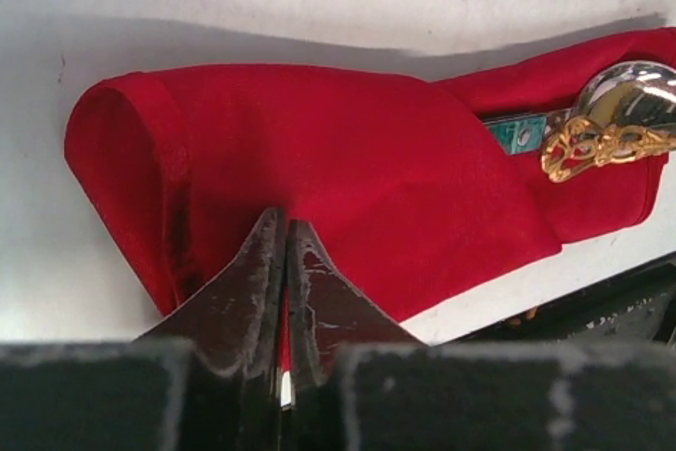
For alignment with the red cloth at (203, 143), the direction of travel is left.
